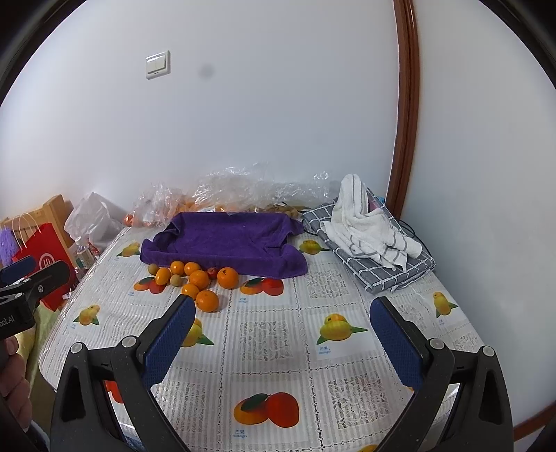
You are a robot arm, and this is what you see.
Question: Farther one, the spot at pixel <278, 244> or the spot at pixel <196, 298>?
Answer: The spot at pixel <278, 244>

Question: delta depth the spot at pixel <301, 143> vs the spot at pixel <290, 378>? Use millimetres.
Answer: 372 mm

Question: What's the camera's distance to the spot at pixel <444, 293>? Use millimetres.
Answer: 368 mm

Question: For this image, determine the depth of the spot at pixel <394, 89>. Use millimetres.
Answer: 512 mm

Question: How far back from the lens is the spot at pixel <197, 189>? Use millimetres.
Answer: 648 mm

